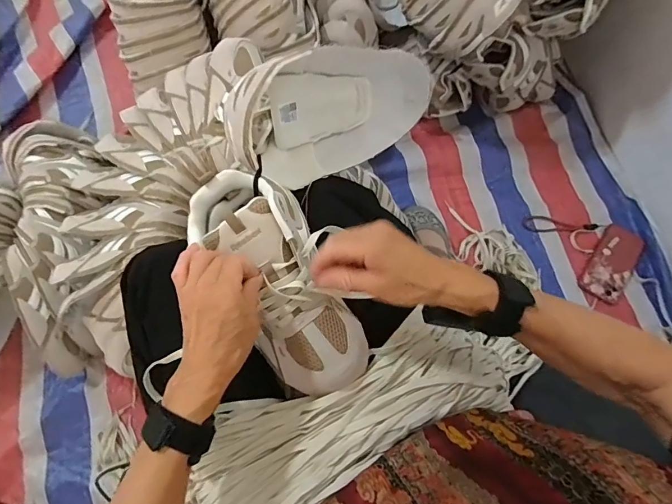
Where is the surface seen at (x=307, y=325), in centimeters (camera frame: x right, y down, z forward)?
(-2.9, 7.3, 39.8)

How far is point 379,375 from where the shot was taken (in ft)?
1.347

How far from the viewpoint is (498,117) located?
0.916 meters

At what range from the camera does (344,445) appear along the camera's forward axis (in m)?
0.383

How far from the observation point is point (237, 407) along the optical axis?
0.407 m

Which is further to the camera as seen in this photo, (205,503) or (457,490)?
(205,503)

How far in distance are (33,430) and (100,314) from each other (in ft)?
0.966

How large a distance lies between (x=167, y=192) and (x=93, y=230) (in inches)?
5.34

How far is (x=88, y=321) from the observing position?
608 mm

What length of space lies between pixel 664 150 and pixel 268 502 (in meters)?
0.910

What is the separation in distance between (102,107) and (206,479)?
854mm

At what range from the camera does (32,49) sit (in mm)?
931

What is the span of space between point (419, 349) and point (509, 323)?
0.112m

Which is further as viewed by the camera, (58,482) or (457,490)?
(58,482)

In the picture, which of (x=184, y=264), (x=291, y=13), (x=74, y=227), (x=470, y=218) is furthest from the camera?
(x=470, y=218)

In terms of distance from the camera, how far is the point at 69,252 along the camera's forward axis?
669 mm

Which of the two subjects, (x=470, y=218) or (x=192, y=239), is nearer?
(x=192, y=239)

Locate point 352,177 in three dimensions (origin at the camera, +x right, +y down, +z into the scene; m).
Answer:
(0.027, -0.131, 0.708)

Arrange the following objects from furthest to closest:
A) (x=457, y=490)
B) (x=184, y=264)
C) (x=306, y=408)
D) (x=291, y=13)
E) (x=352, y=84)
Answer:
1. (x=291, y=13)
2. (x=352, y=84)
3. (x=306, y=408)
4. (x=184, y=264)
5. (x=457, y=490)

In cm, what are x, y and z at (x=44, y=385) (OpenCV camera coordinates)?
(-53.1, 24.2, 70.0)

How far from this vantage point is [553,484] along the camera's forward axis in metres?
0.275

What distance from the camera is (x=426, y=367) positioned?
1.347 ft

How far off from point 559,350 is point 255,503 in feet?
0.983
